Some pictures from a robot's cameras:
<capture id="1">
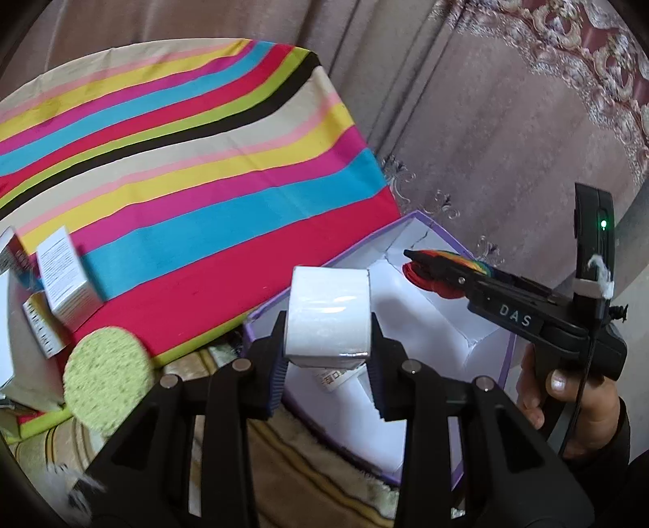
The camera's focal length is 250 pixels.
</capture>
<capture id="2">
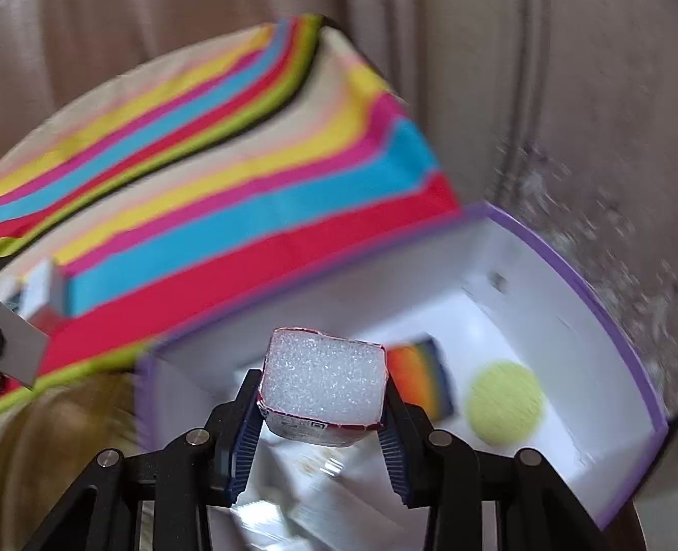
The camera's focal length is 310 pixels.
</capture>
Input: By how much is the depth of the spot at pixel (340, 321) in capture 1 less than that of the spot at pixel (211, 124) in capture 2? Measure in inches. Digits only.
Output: 13.7
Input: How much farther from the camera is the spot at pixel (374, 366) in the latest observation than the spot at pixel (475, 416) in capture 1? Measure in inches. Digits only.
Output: 1.4
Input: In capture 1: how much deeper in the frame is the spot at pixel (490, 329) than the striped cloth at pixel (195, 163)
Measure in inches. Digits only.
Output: 1.9
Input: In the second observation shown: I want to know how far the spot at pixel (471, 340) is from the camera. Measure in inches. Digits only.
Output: 11.2
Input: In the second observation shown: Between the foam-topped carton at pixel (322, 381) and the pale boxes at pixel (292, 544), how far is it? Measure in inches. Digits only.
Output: 6.6
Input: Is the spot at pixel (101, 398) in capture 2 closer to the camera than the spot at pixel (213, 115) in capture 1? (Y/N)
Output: Y.
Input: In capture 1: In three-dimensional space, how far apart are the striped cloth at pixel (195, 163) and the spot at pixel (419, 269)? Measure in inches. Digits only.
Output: 11.8
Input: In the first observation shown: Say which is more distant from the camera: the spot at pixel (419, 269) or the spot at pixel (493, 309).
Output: spot at pixel (419, 269)
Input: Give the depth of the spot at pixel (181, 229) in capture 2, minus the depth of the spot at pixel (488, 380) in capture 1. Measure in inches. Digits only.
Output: 8.2
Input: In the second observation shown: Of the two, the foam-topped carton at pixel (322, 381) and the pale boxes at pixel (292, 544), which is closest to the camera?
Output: foam-topped carton
